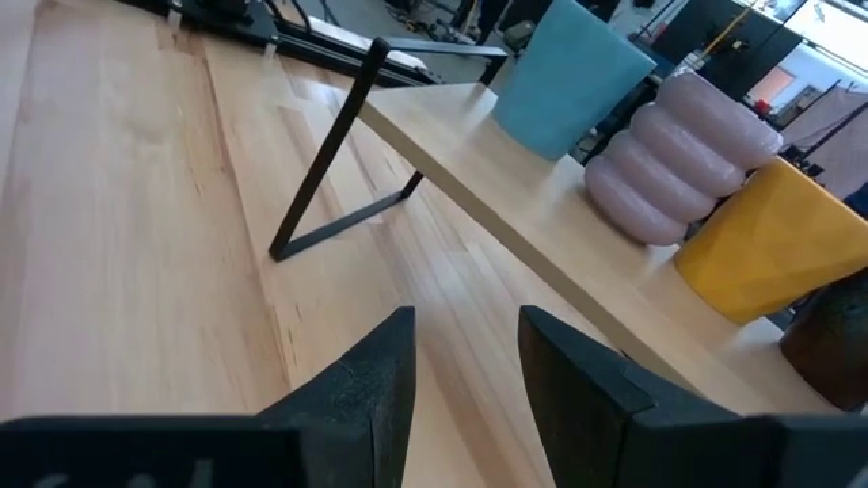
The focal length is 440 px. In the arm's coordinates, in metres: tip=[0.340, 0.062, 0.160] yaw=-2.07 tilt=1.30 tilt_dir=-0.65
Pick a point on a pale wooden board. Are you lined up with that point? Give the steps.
Pale wooden board: pixel (520, 191)
Where the gripper would land if it went straight down: below the picture
Gap right in the picture ≈ 0.070 m
Gap up in the picture ≈ 0.168 m
Picture right, in the arm's axes = (cos(yaw), sin(yaw)) = (cos(-2.07), sin(-2.07)) = (-0.479, -0.878)
Picture up, in the arm's axes = (-sin(yaw), cos(yaw)) = (0.878, -0.479)
Move = gap right × picture right + gap up × picture up = 0.070 × (-0.479, -0.878) + 0.168 × (0.878, -0.479) = (0.114, -0.142) m
Goal = tip + move = (0.340, 0.062) + (0.114, -0.142) = (0.454, -0.080) m
Length of the move = √(0.114² + (-0.142)²) = 0.182 m
Lined up (within 0.02 m)? 0.182 ≥ 0.02, so no
